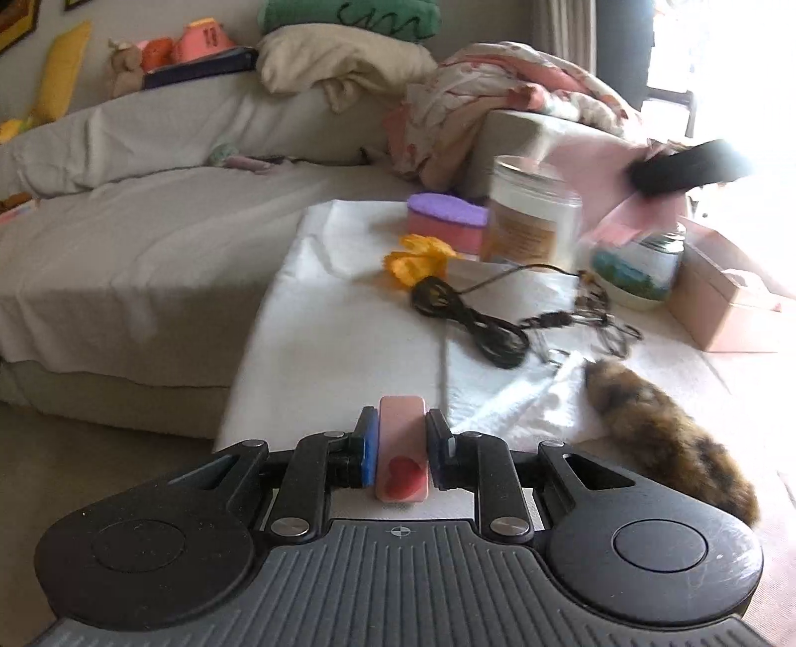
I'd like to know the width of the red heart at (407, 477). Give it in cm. 1.1 cm.
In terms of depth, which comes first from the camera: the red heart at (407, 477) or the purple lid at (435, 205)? The red heart.
